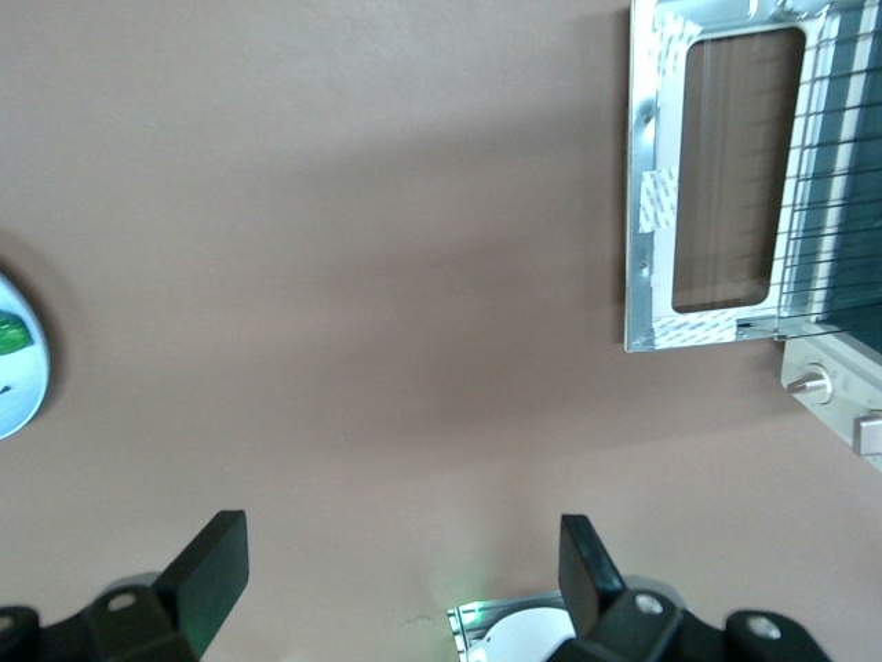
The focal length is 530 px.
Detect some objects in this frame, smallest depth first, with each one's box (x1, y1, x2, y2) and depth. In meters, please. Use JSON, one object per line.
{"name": "green plastic vegetable", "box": [0, 310, 33, 356], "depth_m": 0.469}
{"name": "light blue plate", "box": [0, 276, 50, 439], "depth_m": 0.491}

